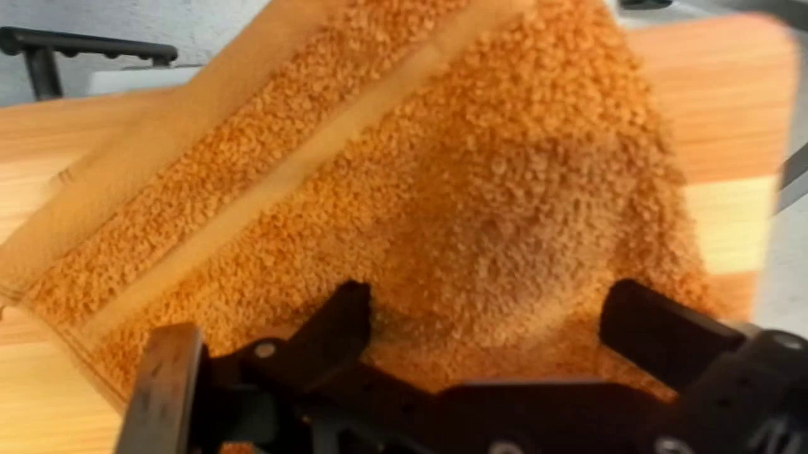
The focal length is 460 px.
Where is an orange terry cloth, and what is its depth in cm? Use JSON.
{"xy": [391, 208], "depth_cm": 13.2}
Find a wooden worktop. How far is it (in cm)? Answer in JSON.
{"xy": [726, 221], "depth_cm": 14.9}
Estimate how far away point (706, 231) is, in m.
0.149
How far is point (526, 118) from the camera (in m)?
0.120
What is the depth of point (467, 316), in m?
0.138
